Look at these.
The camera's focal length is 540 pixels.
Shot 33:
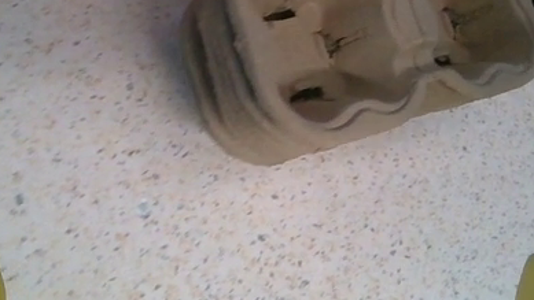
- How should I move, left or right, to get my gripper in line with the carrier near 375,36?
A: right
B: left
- A: right
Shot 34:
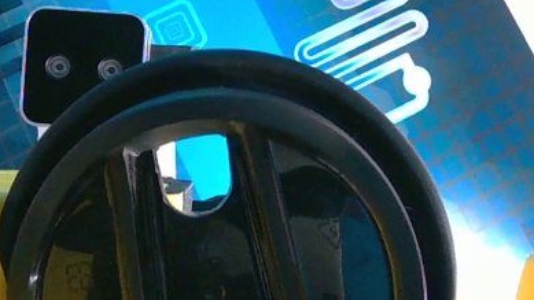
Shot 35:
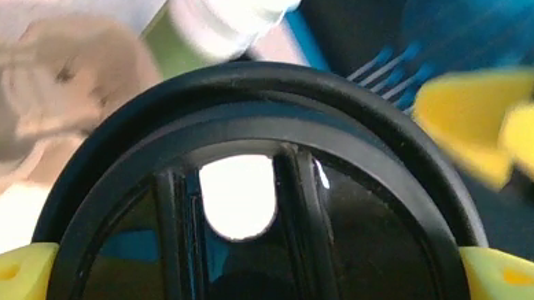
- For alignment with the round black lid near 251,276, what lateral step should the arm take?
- Left by 0.001 m
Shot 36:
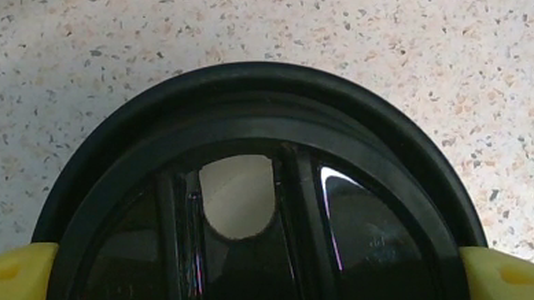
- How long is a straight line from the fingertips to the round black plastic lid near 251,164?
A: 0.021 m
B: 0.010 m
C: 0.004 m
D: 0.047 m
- A: 0.021 m
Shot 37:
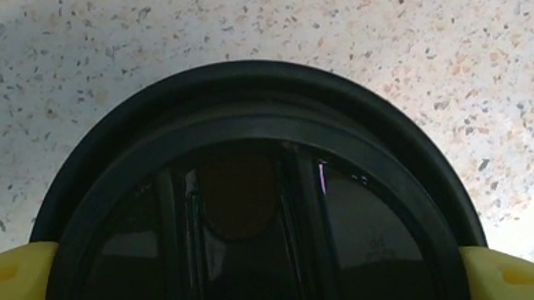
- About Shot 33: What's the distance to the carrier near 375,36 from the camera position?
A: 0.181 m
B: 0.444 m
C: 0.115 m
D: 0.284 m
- D: 0.284 m
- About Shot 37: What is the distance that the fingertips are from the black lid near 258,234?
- 0.011 m
